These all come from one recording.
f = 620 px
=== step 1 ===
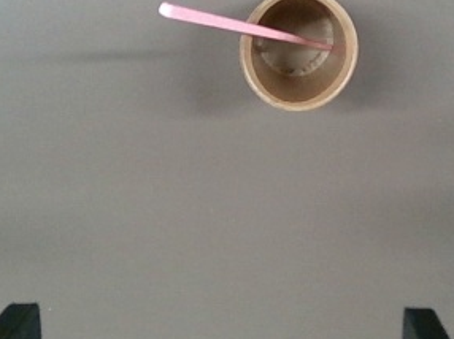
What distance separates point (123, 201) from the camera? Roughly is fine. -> 578 millimeters
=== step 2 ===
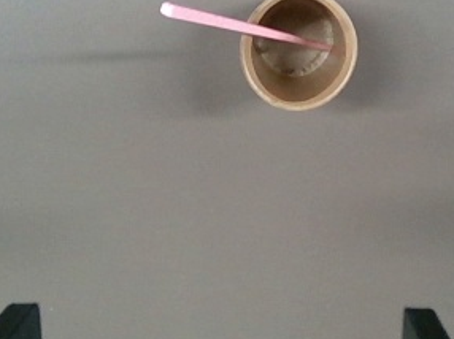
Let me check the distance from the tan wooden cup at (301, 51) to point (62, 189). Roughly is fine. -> 253 millimeters
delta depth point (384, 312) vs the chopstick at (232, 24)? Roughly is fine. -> 178 millimeters
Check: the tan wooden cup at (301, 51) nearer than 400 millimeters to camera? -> no
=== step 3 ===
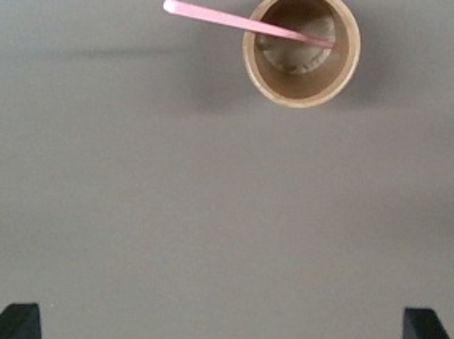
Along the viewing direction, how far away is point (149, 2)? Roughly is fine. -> 526 millimeters
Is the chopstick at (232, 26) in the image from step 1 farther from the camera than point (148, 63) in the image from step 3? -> no
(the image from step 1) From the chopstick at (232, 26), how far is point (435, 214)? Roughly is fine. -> 279 millimeters
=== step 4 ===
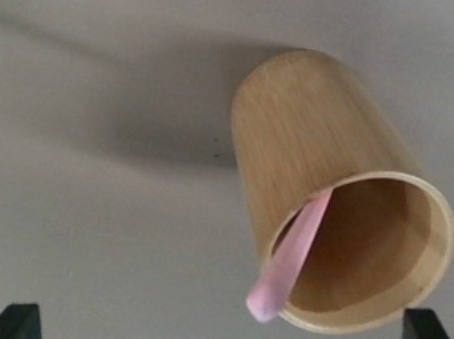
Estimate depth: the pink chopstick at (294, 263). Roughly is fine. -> 236 millimeters
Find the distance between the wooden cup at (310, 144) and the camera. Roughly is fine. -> 257 millimeters
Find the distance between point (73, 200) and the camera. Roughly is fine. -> 369 millimeters
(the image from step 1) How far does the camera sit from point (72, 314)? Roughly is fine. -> 616 millimeters
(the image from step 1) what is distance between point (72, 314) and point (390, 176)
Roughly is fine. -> 328 millimeters
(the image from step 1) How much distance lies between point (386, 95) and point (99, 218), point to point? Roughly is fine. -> 285 millimeters
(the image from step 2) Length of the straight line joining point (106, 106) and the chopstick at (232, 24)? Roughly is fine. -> 188 millimeters
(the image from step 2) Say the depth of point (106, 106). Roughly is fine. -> 557 millimeters
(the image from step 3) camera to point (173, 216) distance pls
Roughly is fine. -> 580 millimeters
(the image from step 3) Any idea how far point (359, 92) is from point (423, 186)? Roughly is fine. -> 104 millimeters
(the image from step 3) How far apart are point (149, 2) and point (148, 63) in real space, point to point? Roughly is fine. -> 54 millimeters
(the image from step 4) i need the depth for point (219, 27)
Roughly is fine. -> 321 millimeters
